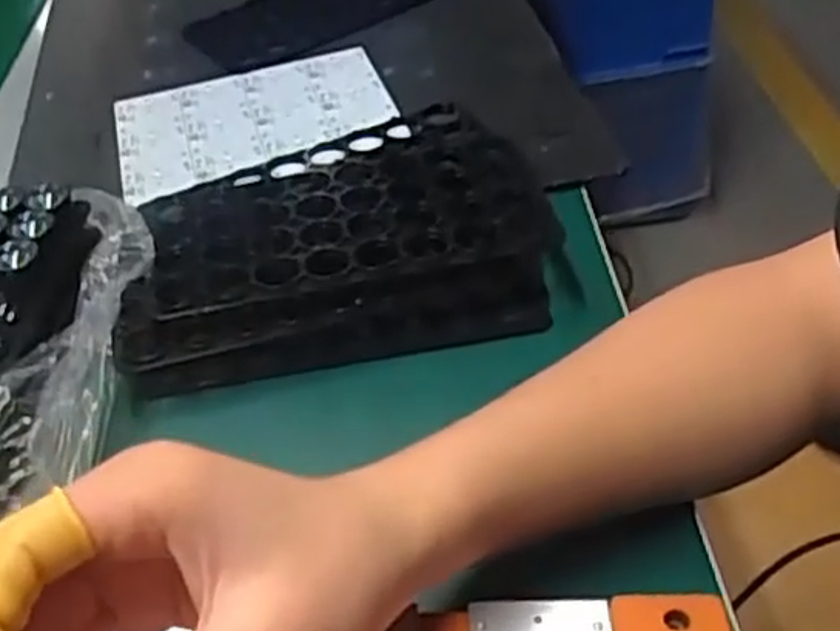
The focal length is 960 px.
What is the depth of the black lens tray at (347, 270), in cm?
48.5
